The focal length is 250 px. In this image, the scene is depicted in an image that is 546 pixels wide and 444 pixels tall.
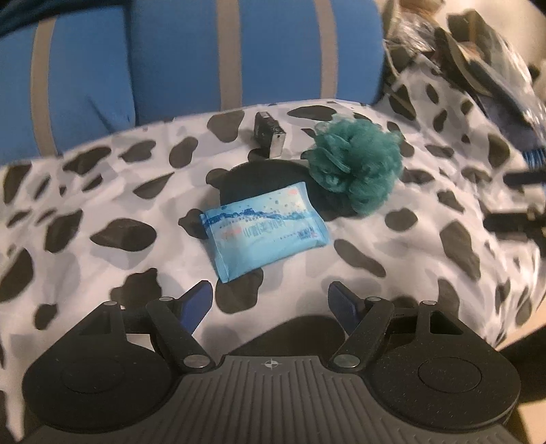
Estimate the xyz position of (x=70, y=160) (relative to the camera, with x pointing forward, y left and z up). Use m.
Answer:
(0.362, 0.386, 0.130)

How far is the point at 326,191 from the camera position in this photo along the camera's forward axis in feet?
1.006

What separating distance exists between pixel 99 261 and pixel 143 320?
20.5cm

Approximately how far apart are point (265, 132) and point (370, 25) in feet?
1.410

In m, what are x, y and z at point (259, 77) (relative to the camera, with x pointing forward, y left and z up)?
(0.444, 0.023, 0.300)

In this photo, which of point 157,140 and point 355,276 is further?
point 157,140

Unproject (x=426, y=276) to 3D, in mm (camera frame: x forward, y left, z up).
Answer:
(249, -179, -56)

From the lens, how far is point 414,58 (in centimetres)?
45.4

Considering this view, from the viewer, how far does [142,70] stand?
369mm

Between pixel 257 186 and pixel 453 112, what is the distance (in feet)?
1.704

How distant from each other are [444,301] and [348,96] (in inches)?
19.76

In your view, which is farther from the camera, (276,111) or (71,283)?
(276,111)

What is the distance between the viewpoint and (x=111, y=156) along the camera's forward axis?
1.210 feet

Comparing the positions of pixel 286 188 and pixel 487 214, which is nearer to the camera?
pixel 286 188

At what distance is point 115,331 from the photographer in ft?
0.221

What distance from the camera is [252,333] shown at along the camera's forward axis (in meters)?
0.207

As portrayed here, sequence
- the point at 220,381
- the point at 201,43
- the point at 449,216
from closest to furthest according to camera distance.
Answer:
the point at 220,381, the point at 449,216, the point at 201,43

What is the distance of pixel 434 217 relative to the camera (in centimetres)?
30.4

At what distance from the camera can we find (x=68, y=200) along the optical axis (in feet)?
0.946

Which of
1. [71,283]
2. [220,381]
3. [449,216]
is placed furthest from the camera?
[449,216]

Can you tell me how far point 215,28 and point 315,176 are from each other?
35.6cm

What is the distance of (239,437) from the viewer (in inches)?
1.47

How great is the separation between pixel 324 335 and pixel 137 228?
24.0 centimetres
